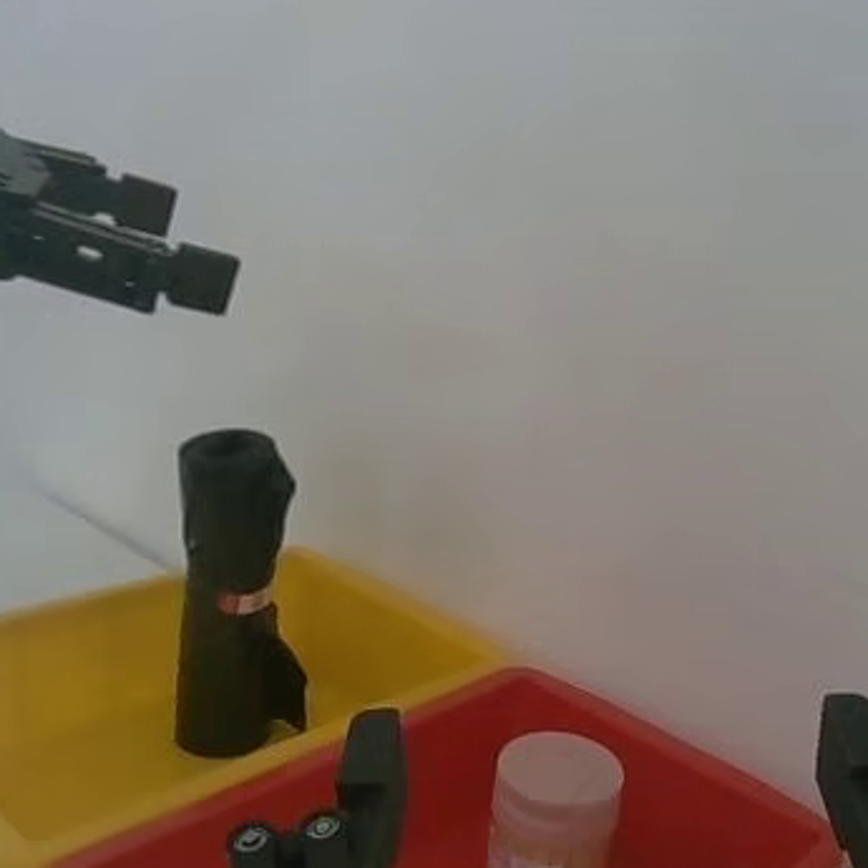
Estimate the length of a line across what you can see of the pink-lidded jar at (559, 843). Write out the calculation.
True size ≈ 4.4 cm
Endpoints: (492, 837), (607, 848)
Size in pixels = √((607 − 492)² + (848 − 837)²) = 116 px
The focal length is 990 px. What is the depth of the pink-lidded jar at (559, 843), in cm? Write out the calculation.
Distance from the camera = focal length × true size ÷ size in pixels = 990 × 4.4 ÷ 116 = 37.6 cm
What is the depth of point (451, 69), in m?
0.474
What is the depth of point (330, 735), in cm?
40.4
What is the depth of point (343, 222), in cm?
53.7
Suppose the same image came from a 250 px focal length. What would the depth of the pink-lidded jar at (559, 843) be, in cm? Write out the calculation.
Distance from the camera = focal length × true size ÷ size in pixels = 250 × 4.4 ÷ 116 = 9.5 cm
